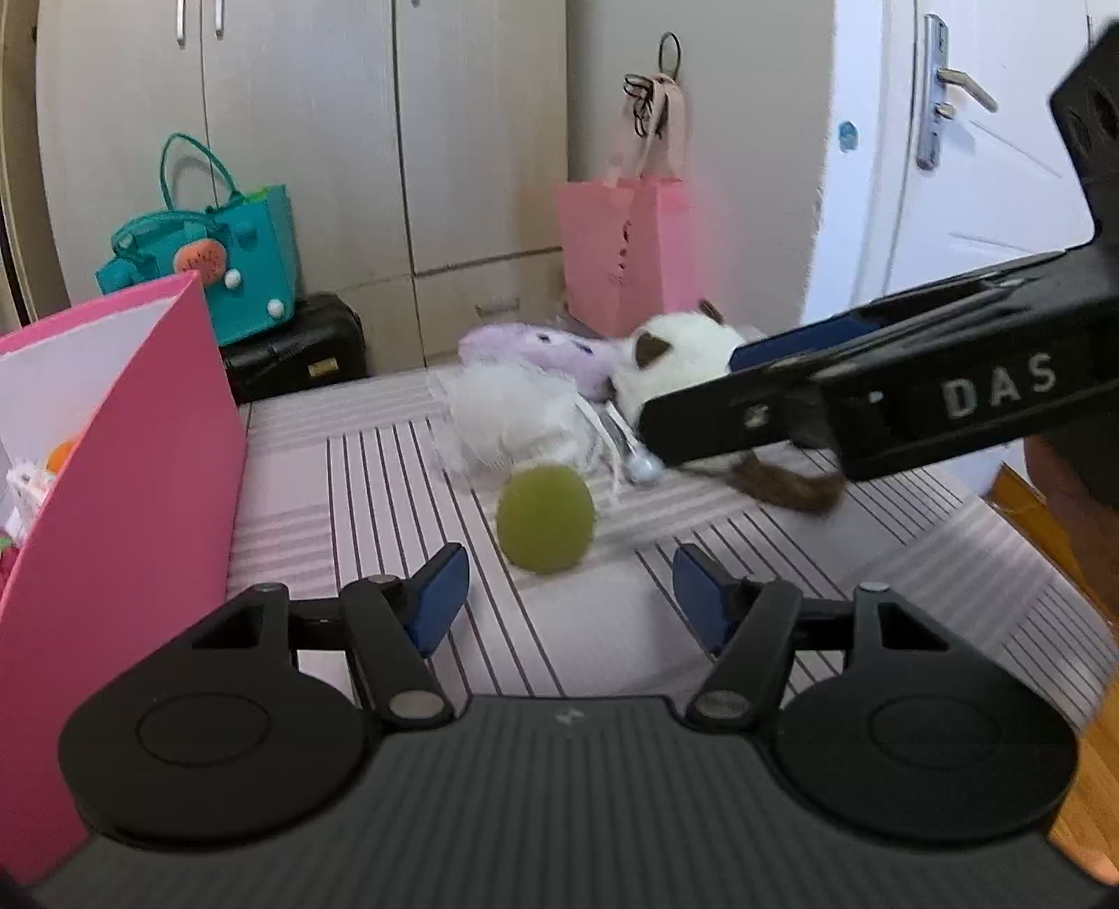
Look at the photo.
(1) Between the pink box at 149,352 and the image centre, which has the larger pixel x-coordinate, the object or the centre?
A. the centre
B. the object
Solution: A. the centre
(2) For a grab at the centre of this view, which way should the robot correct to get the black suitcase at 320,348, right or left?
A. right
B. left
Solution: B. left
